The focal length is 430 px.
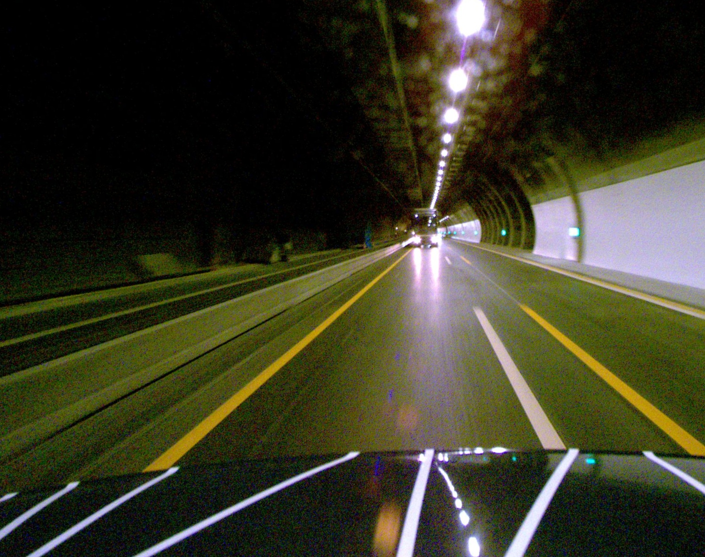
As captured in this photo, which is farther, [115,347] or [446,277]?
[446,277]

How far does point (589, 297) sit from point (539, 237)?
15.7 metres

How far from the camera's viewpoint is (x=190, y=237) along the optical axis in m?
19.8

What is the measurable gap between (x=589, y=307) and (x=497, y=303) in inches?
77.4

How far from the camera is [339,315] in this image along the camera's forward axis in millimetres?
8944

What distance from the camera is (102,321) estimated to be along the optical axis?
32.4 feet

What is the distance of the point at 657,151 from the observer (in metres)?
9.52

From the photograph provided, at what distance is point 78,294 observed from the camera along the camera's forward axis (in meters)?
12.9

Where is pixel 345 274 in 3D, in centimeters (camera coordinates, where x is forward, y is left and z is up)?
(1491, 8, 16)

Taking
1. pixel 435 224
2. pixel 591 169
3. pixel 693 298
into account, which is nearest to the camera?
pixel 693 298

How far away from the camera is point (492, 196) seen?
35.2 m

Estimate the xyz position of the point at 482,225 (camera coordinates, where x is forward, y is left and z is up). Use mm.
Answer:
(51200, -16549, 6606)

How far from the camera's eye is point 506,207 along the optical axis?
32273mm

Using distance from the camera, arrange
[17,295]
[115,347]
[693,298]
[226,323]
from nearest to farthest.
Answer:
[226,323] → [115,347] → [693,298] → [17,295]

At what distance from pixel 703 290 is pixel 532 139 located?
33.7 ft

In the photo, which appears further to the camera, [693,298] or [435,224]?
[435,224]

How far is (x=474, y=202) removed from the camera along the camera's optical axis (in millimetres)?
48122

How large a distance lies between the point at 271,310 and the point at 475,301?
457 cm

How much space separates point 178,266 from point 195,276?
1392 millimetres

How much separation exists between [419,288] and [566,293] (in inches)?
161

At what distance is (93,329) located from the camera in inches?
357

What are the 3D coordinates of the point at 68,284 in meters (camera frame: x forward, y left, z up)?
(13.74, 7.71, -0.07)

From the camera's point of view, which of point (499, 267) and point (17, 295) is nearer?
point (17, 295)
